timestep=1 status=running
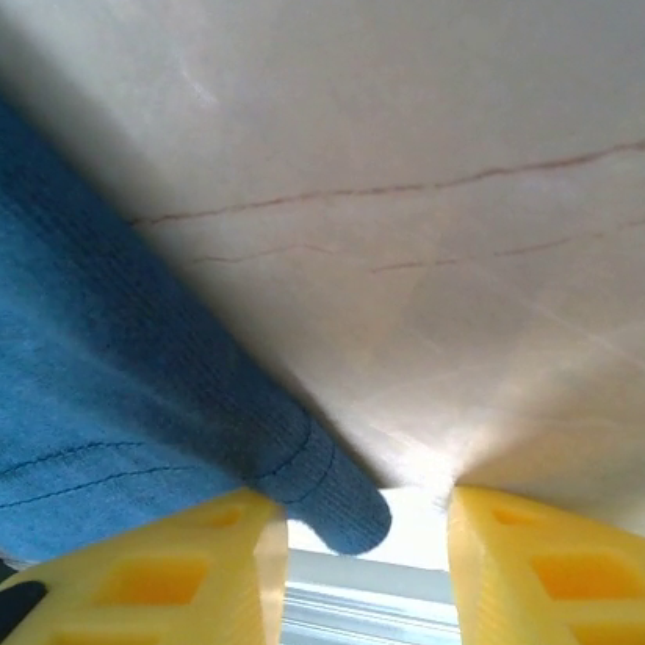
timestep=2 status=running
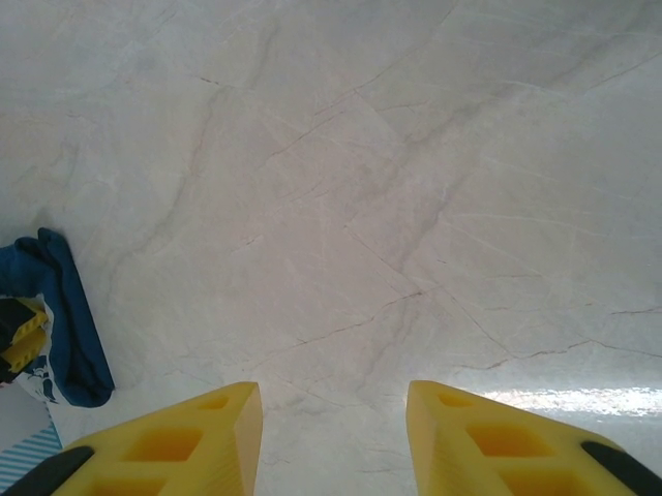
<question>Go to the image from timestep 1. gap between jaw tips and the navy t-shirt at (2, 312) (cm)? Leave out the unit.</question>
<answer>5.7</answer>
